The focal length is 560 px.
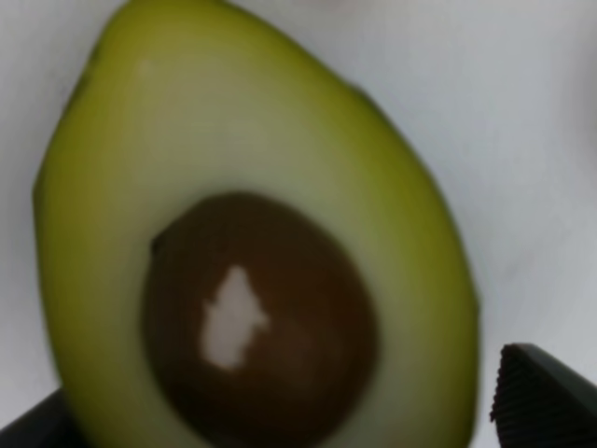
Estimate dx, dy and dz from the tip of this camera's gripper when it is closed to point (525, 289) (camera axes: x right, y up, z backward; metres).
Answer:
(0.048, 0.016, -0.010)

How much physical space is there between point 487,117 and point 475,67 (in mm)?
11

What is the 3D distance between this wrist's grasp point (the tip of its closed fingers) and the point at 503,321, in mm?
46

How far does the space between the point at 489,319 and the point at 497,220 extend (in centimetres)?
2.5

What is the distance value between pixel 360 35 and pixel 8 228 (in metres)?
0.080

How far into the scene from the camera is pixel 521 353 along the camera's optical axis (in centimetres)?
11.2

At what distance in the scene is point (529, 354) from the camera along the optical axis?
11.1 centimetres

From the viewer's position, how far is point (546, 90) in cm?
12.1

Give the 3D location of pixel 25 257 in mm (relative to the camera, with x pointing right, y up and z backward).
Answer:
(-57, -6, -118)

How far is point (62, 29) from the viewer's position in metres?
0.105

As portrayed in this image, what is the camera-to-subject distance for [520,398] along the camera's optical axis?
0.110m

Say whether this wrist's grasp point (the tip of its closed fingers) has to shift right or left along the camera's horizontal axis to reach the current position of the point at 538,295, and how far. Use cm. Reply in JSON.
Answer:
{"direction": "right", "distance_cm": 5.2}

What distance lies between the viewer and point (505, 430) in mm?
119

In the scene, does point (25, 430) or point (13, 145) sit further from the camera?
point (13, 145)

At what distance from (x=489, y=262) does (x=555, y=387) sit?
1.48 inches

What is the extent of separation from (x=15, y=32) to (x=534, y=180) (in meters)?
0.109

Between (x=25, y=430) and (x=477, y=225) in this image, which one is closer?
(x=25, y=430)

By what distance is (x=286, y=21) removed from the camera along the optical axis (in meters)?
0.111

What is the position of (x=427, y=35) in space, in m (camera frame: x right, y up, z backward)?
(0.025, 0.038, -0.114)

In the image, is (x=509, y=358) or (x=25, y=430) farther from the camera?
(x=509, y=358)

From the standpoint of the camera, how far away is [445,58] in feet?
0.379

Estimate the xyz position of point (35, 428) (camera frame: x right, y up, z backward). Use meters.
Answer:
(-0.041, -0.031, -0.088)

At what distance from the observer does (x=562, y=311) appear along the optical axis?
13.7 cm

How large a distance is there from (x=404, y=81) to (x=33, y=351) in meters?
0.097
